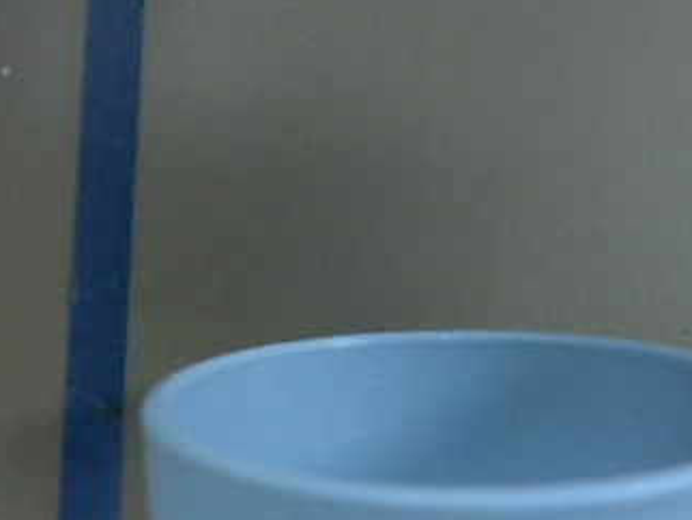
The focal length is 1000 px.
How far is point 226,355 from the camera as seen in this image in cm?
17.8

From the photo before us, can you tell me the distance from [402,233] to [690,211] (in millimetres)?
56

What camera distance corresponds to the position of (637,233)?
0.187 meters

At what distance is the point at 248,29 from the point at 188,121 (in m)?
0.020

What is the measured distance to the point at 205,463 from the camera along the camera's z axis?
0.450 ft

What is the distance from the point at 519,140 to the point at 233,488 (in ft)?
0.299

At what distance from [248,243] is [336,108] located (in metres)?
0.030

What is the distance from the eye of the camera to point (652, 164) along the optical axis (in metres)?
0.189

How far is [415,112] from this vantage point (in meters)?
0.185

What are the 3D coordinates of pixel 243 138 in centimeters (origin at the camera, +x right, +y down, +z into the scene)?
(-1.8, -2.2, 18.2)

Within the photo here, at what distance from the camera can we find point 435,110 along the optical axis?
0.186 meters

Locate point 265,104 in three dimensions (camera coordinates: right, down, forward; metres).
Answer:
(-0.015, -0.028, 0.183)

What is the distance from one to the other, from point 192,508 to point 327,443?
0.145ft

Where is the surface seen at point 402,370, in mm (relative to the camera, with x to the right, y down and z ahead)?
(10, 20, 181)

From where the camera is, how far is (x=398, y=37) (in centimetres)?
18.6

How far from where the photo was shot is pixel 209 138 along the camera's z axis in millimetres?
181

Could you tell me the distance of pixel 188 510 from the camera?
13.7 cm

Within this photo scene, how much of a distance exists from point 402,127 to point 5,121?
0.233 feet
